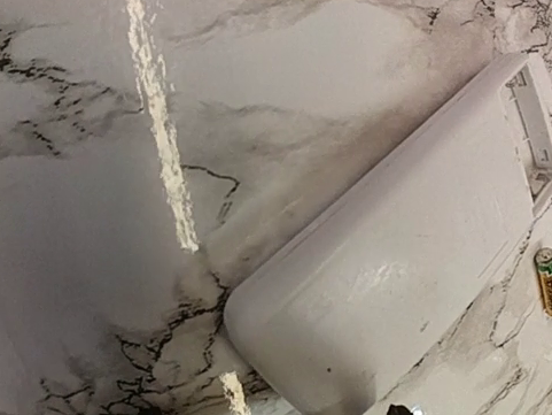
> What is the distance between the camera and the spot at (x=293, y=75) (cm)? Round it. Return JSON.
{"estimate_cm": 9}
> Can you tell if the spot at (x=208, y=61) is more than 21 centimetres away from the camera? Return JSON.
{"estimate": false}
> How far from the spot at (x=465, y=98) is the spot at (x=85, y=78) (cm)? Round it. Return JSON.
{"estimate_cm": 10}
> Can you see whether the spot at (x=449, y=255) or the spot at (x=85, y=78) is farther from the camera? Return JSON.
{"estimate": "spot at (x=449, y=255)"}
> how far away is the spot at (x=310, y=304) from the camera in this shot
[cm] Round it. Return JSON.
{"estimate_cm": 8}
> Answer this for the image: the spot at (x=502, y=309) closer to the camera than the spot at (x=465, y=98)? Return JSON.
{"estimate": false}
